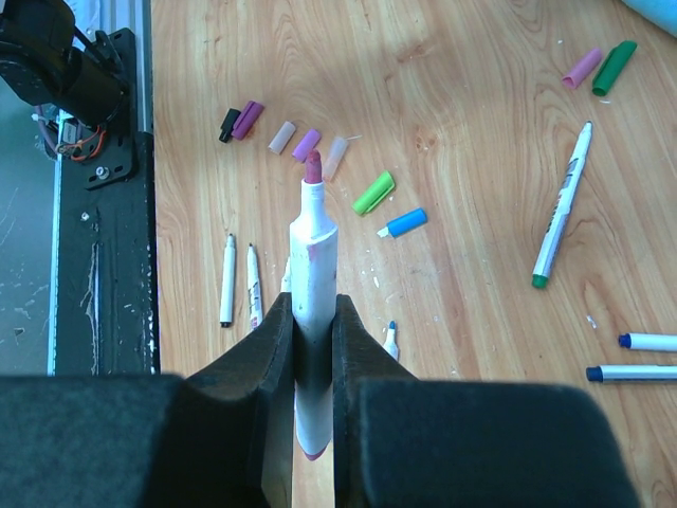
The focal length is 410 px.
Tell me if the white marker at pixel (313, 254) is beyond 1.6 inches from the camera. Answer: yes
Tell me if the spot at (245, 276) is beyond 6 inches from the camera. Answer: yes
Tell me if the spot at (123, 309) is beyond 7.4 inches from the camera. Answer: yes
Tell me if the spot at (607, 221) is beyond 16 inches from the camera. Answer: no
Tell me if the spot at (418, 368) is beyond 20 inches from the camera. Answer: no
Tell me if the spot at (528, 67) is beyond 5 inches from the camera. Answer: yes
